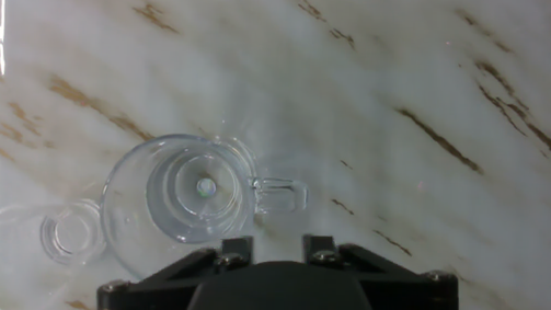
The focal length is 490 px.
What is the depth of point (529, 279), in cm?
42.6
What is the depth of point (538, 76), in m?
0.431
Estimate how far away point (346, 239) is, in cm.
42.4
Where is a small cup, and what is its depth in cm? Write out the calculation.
Location: (185, 196)
Opposite edges: (103, 227), (253, 163)
Size in pixels = √((253 - 103)² + (227 - 163)²) = 163 px
Actual size ≈ 13.9 cm
Distance from the camera = focal length × actual size / size in pixels = 490 × 13.9 / 163 = 41.8 cm
